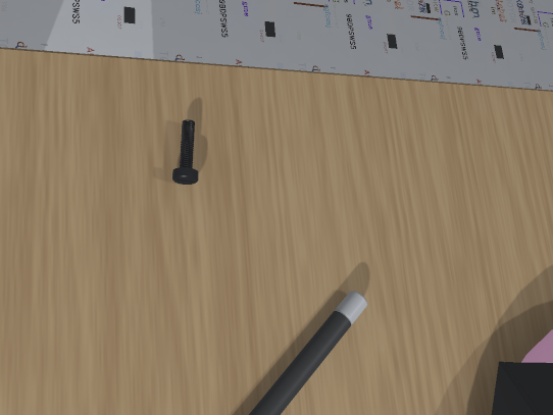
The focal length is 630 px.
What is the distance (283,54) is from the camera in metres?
1.450

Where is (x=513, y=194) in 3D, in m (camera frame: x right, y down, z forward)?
(0.128, -0.007, 0.342)

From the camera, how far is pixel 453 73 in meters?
1.602

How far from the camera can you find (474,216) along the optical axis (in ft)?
1.082

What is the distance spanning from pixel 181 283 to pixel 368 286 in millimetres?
89

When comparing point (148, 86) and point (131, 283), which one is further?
point (148, 86)

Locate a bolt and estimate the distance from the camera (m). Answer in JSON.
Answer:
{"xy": [186, 156], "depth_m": 0.277}

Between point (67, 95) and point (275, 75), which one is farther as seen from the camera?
point (275, 75)

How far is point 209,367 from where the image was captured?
0.264 m

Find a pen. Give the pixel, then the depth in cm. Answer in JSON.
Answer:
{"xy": [300, 369], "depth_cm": 26.7}

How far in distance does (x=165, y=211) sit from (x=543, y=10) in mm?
1785

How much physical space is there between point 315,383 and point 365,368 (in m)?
0.025

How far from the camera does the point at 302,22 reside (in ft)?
4.894

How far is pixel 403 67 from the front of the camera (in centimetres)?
155.5

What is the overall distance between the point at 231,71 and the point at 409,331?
5.94 inches

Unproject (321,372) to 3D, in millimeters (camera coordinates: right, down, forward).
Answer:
(20, 73, 280)

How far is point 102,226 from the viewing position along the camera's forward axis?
0.265 m

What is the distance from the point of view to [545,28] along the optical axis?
5.764 feet

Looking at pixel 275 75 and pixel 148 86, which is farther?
pixel 275 75
